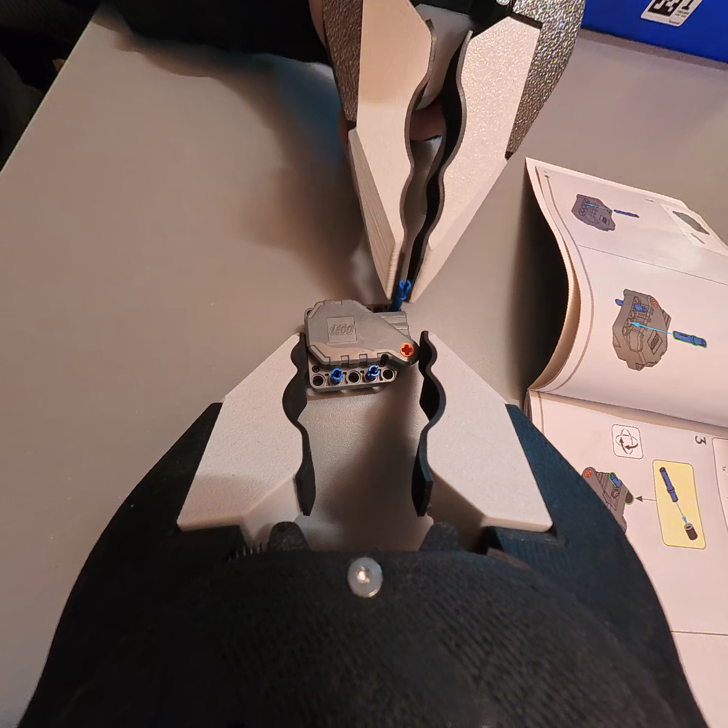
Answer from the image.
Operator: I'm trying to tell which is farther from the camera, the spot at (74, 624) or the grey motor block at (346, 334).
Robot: the grey motor block at (346, 334)
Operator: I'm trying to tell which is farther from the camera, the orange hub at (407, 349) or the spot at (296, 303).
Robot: the spot at (296, 303)
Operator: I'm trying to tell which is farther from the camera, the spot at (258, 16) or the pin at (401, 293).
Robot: the spot at (258, 16)
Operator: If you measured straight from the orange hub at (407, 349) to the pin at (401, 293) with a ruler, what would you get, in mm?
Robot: 25 millimeters
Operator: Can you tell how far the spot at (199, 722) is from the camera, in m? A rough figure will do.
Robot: 0.04 meters
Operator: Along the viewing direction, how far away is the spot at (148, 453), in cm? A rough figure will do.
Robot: 13 centimeters
